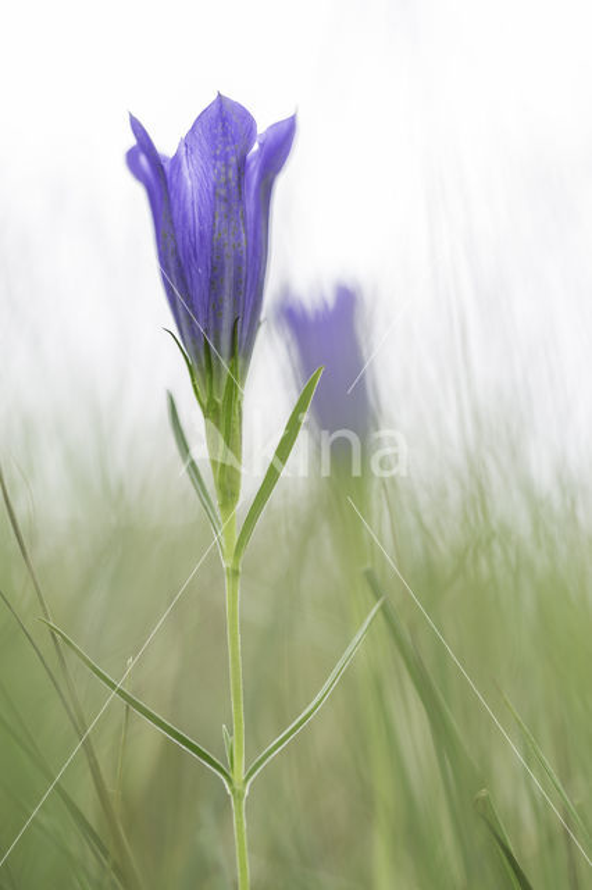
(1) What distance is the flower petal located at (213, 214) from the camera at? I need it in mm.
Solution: 188 mm
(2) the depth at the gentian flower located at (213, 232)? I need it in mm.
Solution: 189 mm
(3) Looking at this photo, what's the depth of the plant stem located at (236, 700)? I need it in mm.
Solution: 162 mm
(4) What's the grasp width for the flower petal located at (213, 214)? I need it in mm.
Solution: 11 mm
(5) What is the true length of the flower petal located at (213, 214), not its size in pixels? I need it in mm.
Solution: 39 mm
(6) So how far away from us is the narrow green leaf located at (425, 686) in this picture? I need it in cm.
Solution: 19.4 cm
